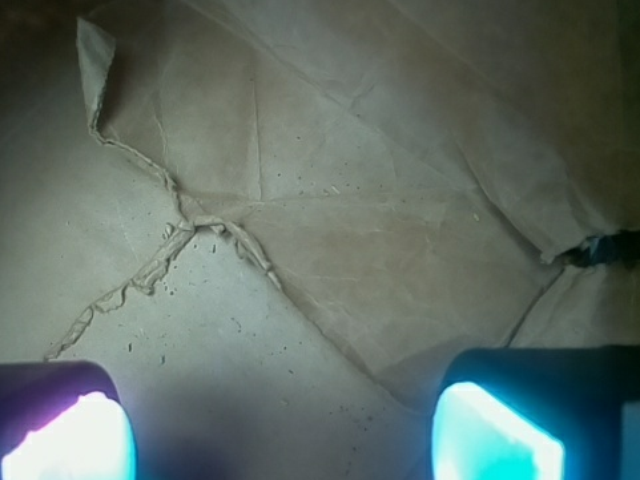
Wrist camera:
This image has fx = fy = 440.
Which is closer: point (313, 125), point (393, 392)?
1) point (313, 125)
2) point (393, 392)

2)

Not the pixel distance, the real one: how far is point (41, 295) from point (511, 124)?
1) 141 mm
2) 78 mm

1)

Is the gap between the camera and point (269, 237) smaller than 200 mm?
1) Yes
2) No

1)

